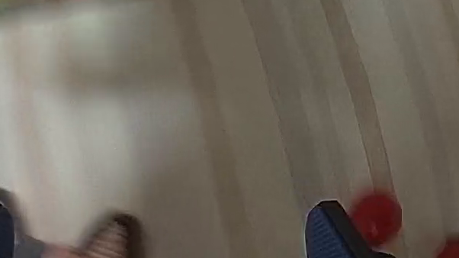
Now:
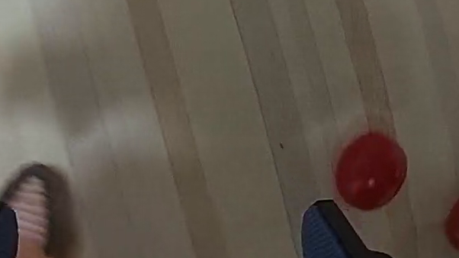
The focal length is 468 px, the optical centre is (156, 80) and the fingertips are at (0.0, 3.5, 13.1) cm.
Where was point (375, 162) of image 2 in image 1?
[377, 214]
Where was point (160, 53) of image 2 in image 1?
[214, 125]
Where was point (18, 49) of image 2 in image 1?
[103, 118]
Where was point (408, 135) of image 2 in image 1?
[404, 192]
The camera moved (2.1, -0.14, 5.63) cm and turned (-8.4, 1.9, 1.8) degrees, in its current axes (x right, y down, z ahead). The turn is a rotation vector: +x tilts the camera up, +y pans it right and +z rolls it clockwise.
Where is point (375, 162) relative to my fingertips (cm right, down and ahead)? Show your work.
Same point in image 1: (377, 214)
Lens distortion: too large to triangulate
Depth by eye ≈ 16.3 cm
Right of the camera ≈ 8.4 cm
Down from the camera ≈ 3.1 cm
Offset = (right, down, depth) − fingertips = (8.4, 3.1, 16.3) − (0.0, 3.5, 13.1) = (8.4, -0.4, 3.2) cm
Is that point where the fingertips would close? no
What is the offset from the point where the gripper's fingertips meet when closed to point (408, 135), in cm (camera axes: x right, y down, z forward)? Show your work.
Same point in image 1: (404, 192)
Lens distortion: too large to triangulate
Depth by eye ≈ 18.3 cm
Right of the camera ≈ 11.0 cm
Down from the camera ≈ 2.4 cm
Offset = (right, down, depth) − fingertips = (11.0, 2.4, 18.3) − (0.0, 3.5, 13.1) = (11.0, -1.1, 5.2) cm
Is that point where the fingertips would close? no
